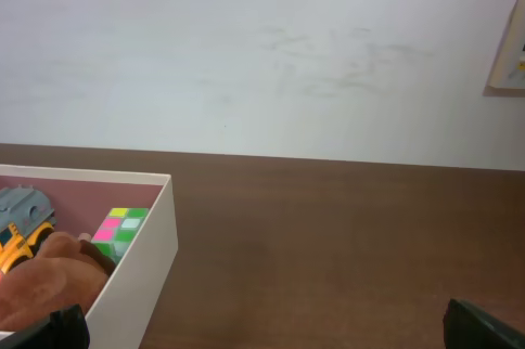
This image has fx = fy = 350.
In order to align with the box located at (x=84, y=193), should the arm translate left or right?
Left.

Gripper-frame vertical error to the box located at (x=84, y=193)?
Down 77 millimeters.

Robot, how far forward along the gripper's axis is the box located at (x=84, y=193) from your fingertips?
253 millimeters.

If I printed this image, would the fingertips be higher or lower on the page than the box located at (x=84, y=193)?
Lower.

